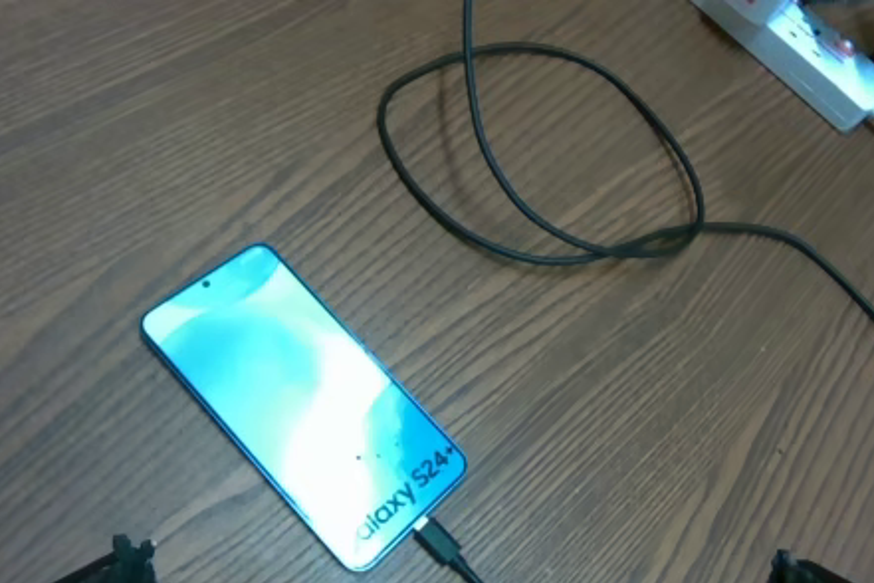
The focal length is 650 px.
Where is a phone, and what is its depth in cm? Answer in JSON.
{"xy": [306, 405], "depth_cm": 30.2}
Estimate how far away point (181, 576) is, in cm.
27.0
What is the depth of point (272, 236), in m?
0.341
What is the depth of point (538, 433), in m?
0.335
